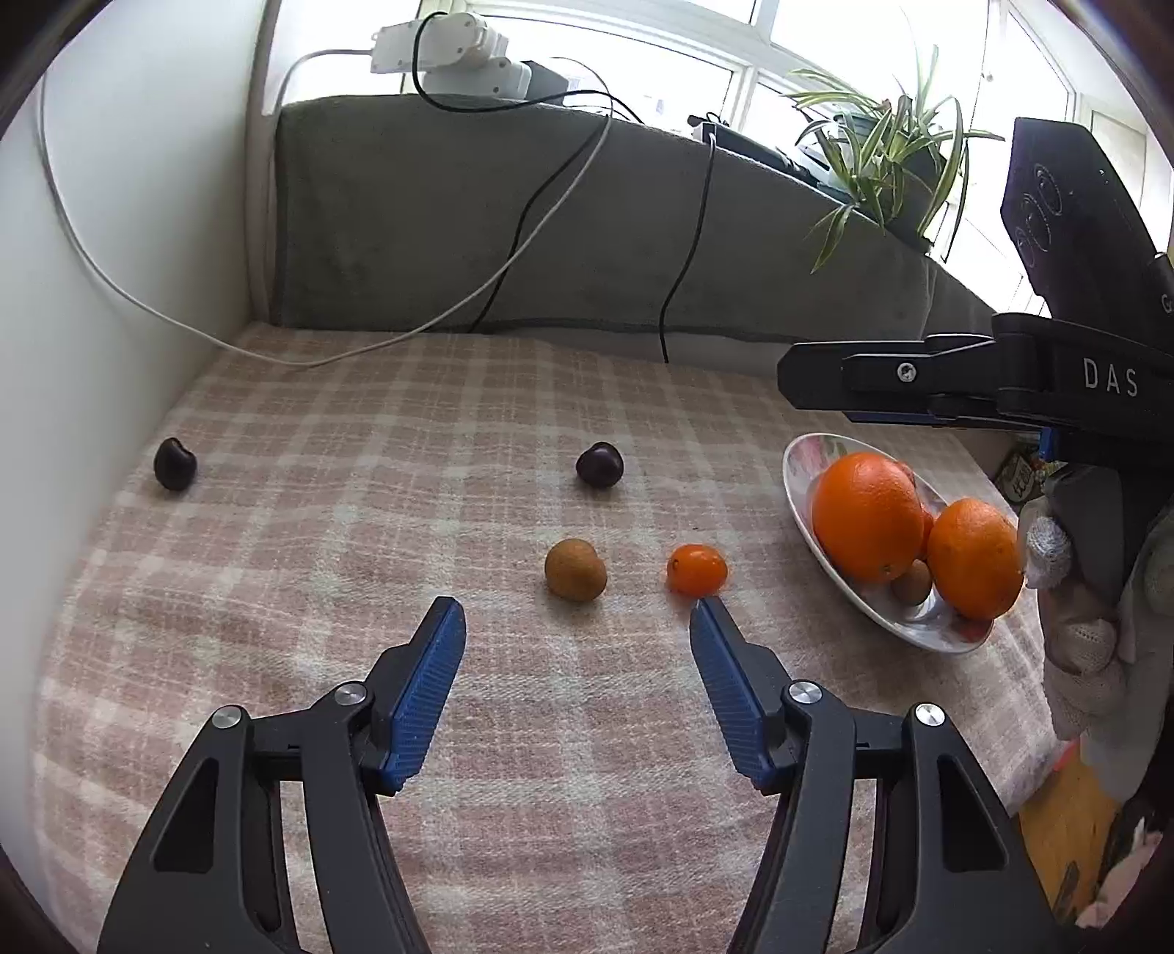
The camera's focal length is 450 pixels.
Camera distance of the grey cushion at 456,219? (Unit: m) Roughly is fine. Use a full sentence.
The camera is separated from the grey cushion at 456,219 by 0.29 m.
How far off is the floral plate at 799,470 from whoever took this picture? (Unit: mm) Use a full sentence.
The depth of the floral plate at 799,470 is 251 mm.
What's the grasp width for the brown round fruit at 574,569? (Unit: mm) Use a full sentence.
Measured across, the brown round fruit at 574,569 comes to 26 mm.
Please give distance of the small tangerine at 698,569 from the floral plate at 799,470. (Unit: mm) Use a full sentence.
From the small tangerine at 698,569 to the floral plate at 799,470 it is 111 mm.
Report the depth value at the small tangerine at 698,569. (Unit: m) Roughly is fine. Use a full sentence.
The small tangerine at 698,569 sits 0.19 m from the camera.
